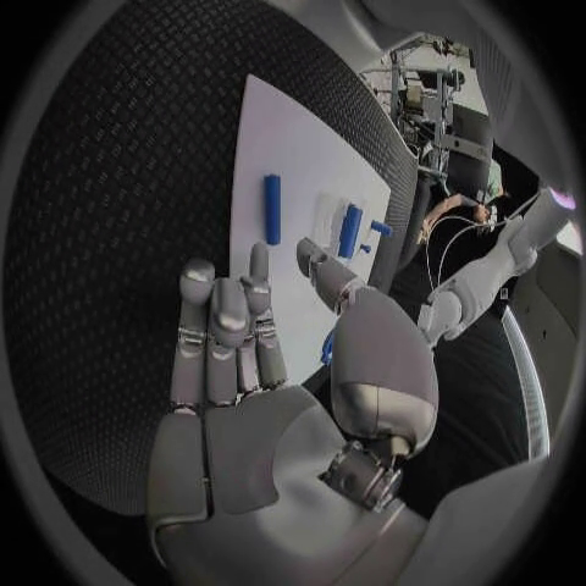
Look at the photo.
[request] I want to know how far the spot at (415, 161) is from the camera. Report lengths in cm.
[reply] About 42.4 cm.
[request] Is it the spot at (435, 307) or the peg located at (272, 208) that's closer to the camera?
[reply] The peg located at (272, 208).
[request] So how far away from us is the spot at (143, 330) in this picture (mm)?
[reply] About 104 mm.
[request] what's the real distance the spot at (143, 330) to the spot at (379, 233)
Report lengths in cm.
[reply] About 44.4 cm.
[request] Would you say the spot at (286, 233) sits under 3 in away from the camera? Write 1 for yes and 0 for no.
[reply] 0
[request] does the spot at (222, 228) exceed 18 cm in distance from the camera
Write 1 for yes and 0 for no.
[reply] 0
